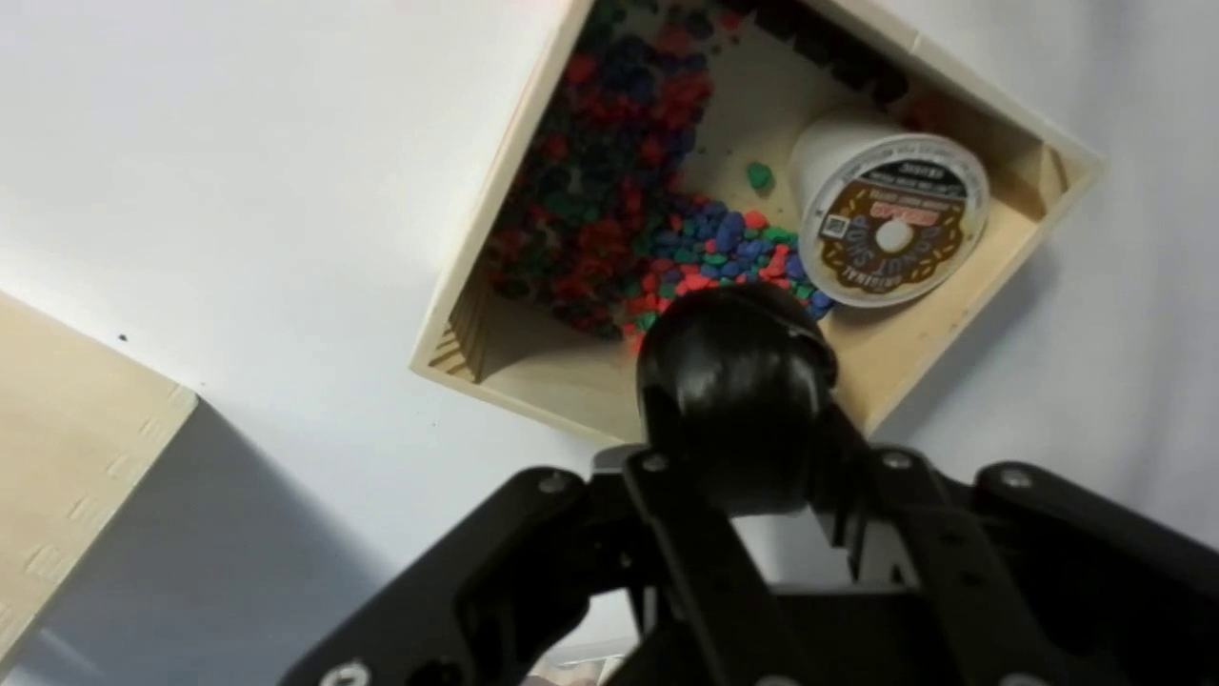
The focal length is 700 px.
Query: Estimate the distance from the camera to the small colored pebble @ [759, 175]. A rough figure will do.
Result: 23 centimetres.
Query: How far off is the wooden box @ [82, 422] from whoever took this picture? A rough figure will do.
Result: Estimated at 23 centimetres.
